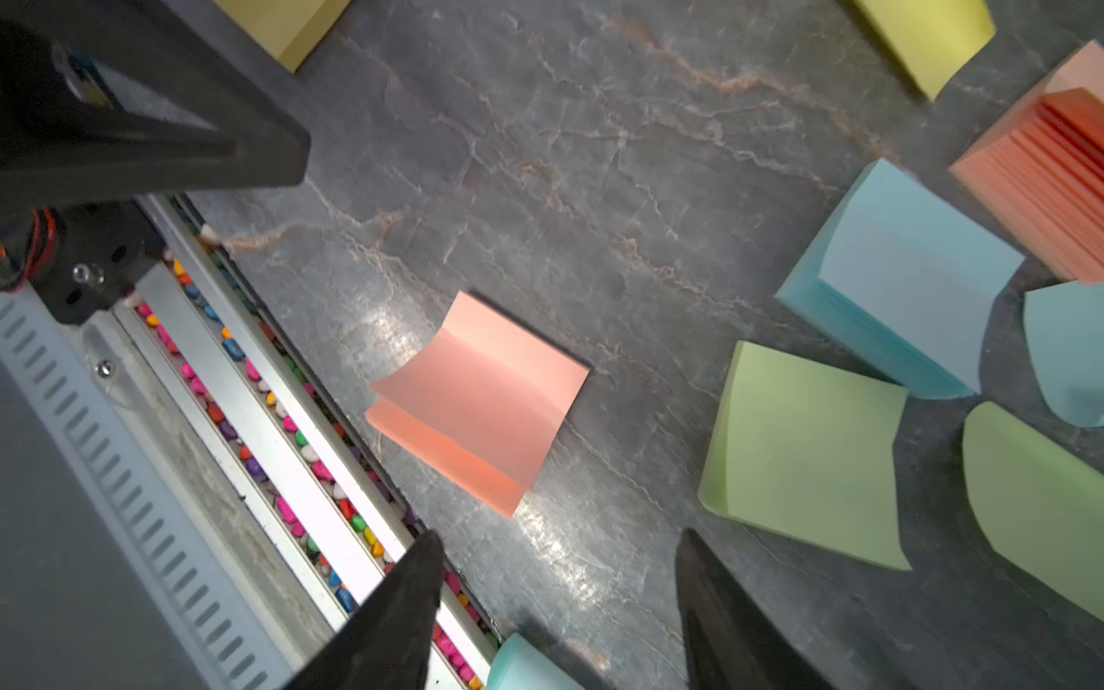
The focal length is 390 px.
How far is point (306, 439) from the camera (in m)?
0.22
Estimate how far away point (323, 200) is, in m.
0.22
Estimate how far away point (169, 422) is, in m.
0.22
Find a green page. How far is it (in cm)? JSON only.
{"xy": [799, 463], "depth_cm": 18.0}
